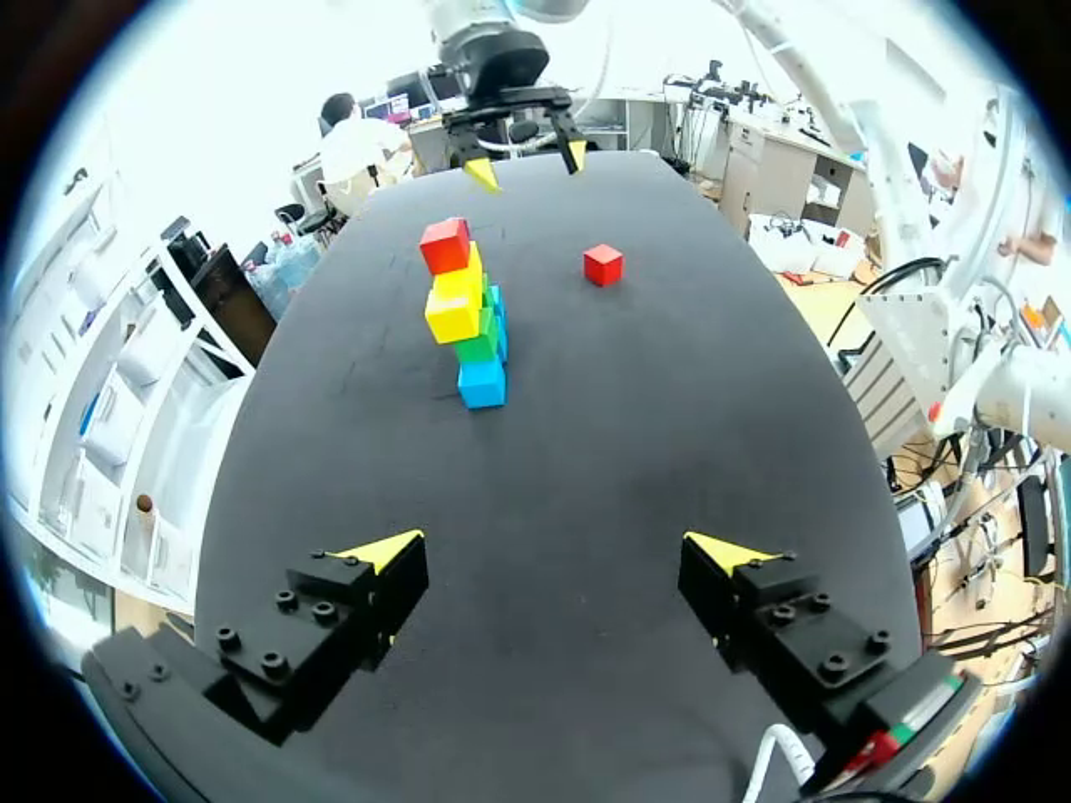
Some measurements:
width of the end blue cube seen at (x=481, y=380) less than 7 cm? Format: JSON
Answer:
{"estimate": true}
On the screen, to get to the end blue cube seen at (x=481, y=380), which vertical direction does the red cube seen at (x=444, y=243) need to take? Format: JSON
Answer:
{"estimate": "down"}
